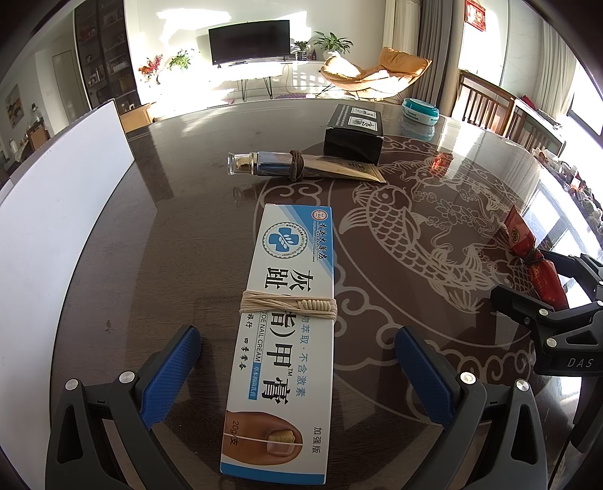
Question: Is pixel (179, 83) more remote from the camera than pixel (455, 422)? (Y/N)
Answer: Y

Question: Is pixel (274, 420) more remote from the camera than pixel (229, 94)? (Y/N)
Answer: N

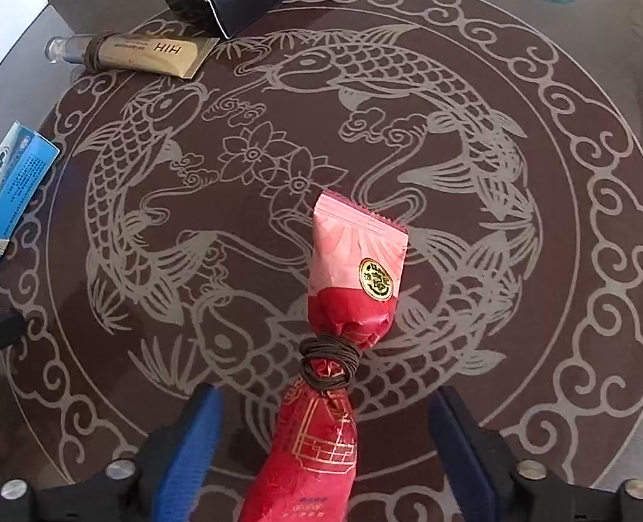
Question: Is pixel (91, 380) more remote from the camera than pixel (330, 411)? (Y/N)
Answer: Y

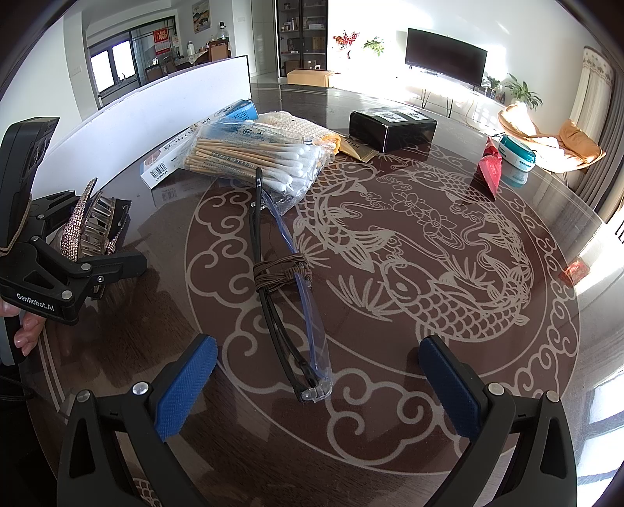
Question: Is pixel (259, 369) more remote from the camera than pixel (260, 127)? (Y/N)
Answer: N

